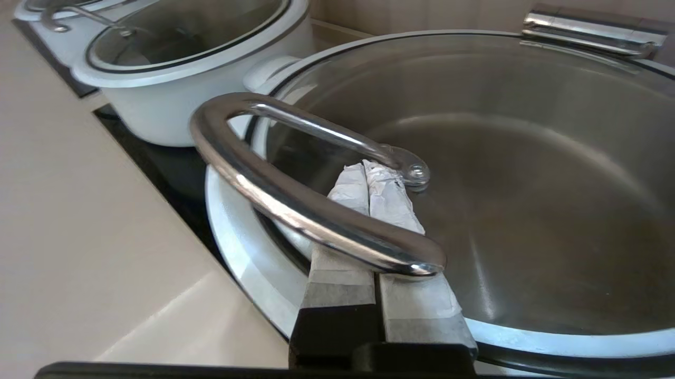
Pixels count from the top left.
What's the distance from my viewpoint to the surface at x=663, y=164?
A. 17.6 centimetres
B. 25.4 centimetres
B.
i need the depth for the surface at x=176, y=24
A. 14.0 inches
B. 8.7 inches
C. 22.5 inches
C.
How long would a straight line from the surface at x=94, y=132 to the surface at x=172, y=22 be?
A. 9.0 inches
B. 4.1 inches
A.
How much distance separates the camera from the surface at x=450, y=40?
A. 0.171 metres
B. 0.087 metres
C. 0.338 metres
C.
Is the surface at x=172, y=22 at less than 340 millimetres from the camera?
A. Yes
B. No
B.
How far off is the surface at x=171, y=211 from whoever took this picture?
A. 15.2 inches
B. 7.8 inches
A.
